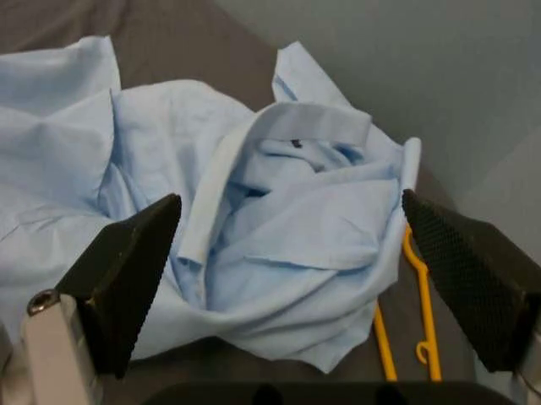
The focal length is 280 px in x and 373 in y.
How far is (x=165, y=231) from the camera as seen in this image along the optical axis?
10.5 centimetres

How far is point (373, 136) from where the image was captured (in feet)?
1.299

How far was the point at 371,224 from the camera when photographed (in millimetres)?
267

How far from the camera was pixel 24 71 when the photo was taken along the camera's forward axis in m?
0.297

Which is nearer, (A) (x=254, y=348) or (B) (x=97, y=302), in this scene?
(B) (x=97, y=302)

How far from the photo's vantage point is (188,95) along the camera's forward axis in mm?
317

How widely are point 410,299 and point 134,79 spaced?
435 mm

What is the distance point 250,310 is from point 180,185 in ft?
0.385

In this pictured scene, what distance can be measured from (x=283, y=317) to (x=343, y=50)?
1.350 feet

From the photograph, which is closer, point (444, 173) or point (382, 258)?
point (382, 258)

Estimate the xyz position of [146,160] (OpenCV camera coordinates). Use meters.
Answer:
(-0.128, -0.035, 0.286)

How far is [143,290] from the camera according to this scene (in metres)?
0.089

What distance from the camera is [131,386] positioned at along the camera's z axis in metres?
0.231

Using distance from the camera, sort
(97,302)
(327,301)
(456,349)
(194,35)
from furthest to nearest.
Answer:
(194,35), (456,349), (327,301), (97,302)

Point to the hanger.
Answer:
[428,321]

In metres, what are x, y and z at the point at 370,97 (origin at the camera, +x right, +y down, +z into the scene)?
(0.194, -0.153, 0.519)

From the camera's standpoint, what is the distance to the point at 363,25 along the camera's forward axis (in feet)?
1.547

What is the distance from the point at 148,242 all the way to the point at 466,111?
1.774ft
